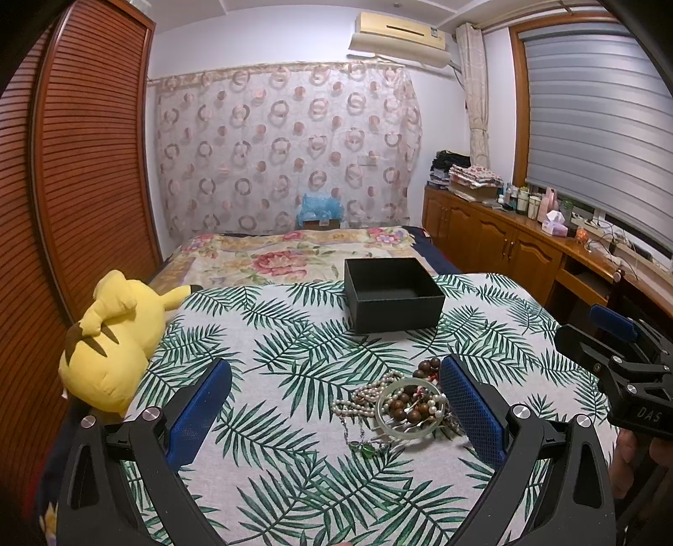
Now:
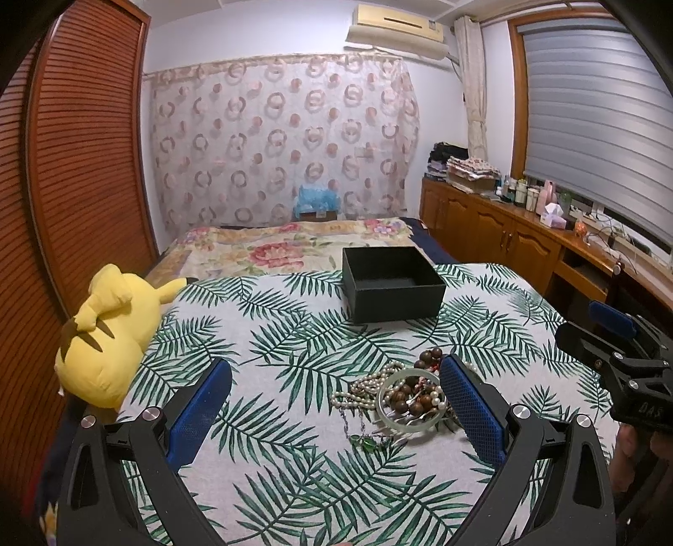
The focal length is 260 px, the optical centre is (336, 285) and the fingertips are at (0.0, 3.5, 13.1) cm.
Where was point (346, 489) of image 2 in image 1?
[345, 492]
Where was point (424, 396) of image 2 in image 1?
[421, 405]
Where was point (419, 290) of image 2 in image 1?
[419, 301]
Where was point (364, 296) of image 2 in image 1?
[365, 307]
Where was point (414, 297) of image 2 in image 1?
[414, 308]
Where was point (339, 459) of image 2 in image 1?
[339, 464]
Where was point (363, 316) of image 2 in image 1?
[364, 326]
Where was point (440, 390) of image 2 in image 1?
[437, 398]
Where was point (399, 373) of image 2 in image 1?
[398, 382]
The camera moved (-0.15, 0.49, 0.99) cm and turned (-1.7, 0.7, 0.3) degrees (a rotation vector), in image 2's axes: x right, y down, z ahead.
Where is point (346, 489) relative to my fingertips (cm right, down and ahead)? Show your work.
In image 1: (345, 492)
Lens distortion: too large to triangulate
Depth ≈ 16.7 cm
Right of the camera ≈ 0.8 cm
Down from the camera ≈ 16.9 cm
From the fingertips = (right, down, depth) - fingertips = (0.8, 16.9, 16.7) - (0.0, 3.5, 13.1) = (0.8, 13.4, 3.6) cm
Would the fingertips close on that exact spot? no
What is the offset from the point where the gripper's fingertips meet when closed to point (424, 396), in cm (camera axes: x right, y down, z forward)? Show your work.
In image 1: (421, 405)
Lens distortion: too large to triangulate
Depth ≈ 22.3 cm
Right of the camera ≈ 8.4 cm
Down from the camera ≈ 10.7 cm
From the fingertips = (right, down, depth) - fingertips = (8.4, 10.7, 22.3) - (0.0, 3.5, 13.1) = (8.4, 7.2, 9.2) cm
Would the fingertips close on that exact spot? no
